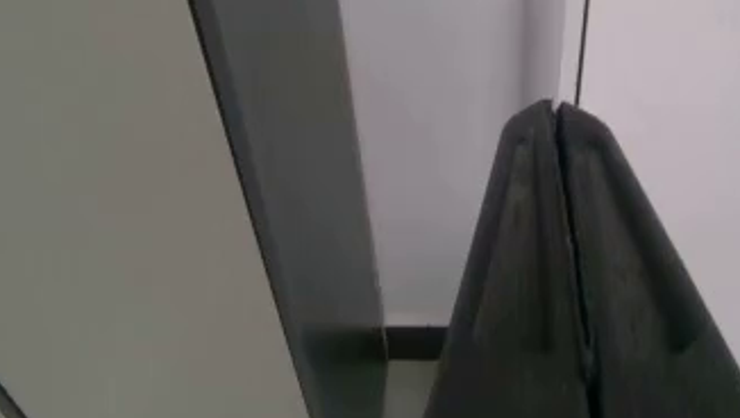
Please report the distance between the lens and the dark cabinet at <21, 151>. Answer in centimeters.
around 39 cm
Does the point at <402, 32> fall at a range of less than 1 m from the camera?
yes
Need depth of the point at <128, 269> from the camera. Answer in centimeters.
around 44 cm
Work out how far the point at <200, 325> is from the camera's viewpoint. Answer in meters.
around 0.47 m
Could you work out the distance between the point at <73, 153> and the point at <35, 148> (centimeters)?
around 2 cm
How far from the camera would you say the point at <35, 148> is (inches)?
around 15 in
